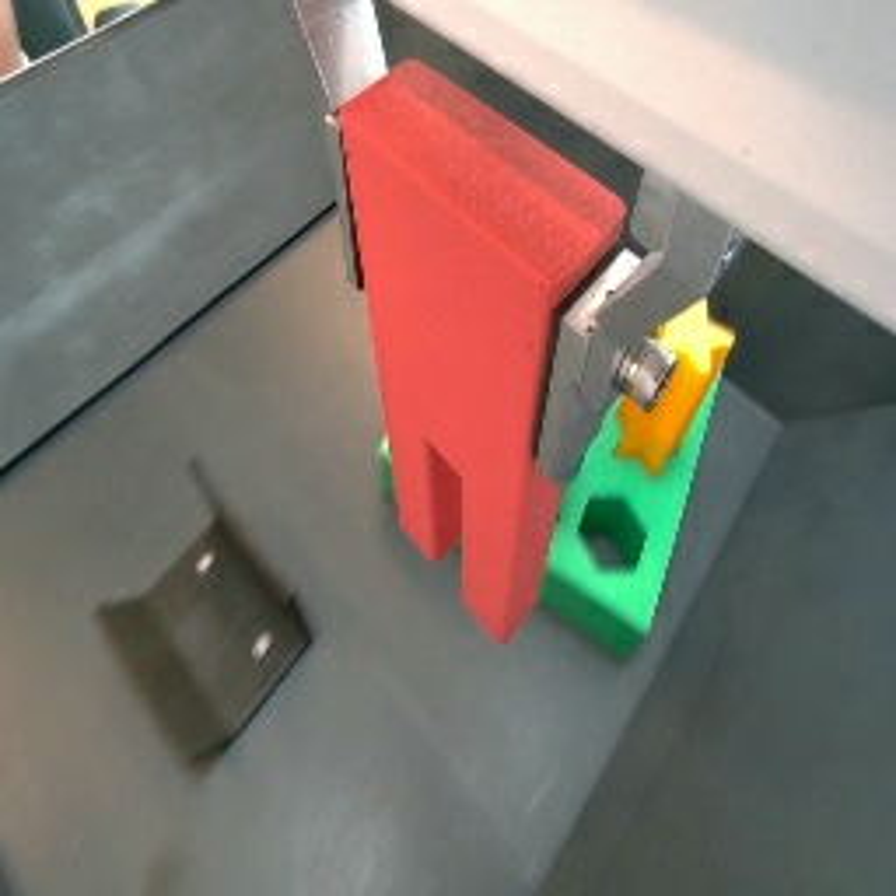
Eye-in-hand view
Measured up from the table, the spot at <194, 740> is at 0.03m.
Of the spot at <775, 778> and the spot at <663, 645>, the spot at <775, 778> is higher.
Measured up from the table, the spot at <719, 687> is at 0.05m.
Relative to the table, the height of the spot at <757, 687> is 0.06m.
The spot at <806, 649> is 0.08m above the table.
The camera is 0.42m above the table.
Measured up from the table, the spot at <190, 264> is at 0.03m.
